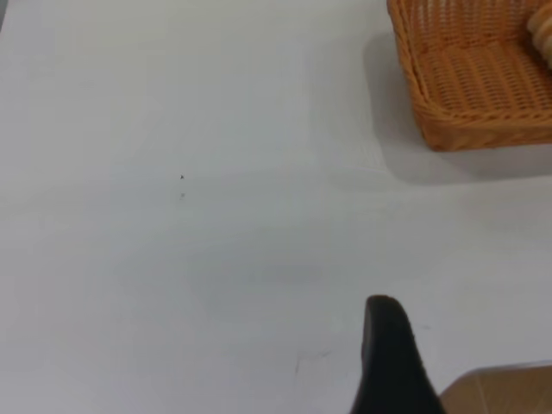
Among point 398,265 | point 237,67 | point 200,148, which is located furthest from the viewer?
point 237,67

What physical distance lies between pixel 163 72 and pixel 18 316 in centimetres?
28.8

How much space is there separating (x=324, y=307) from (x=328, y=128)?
18.9cm

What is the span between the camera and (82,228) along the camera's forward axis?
0.487 meters

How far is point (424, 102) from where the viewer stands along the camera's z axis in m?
0.432

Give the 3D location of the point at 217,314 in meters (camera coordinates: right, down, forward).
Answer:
(-0.054, 0.085, 0.445)

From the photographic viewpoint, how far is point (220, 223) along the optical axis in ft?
1.596

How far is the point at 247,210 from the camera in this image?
49.3 centimetres

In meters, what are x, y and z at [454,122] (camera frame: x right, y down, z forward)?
(0.137, -0.072, 0.424)

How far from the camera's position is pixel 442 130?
44.0cm

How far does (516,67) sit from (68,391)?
522 mm

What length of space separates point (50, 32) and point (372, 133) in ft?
1.256

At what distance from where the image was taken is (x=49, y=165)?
521 millimetres

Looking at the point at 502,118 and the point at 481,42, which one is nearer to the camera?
the point at 502,118

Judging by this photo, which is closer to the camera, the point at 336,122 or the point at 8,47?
the point at 336,122

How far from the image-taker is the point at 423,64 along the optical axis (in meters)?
0.564

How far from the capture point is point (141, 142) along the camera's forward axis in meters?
0.531

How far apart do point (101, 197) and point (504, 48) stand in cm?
44.4

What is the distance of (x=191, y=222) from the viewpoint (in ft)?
1.600

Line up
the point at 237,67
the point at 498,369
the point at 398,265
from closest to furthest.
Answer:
the point at 498,369
the point at 398,265
the point at 237,67

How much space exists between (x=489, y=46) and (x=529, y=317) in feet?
0.976

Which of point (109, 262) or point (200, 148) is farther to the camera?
point (200, 148)

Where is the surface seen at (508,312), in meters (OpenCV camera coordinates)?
(0.187, 0.082, 0.441)
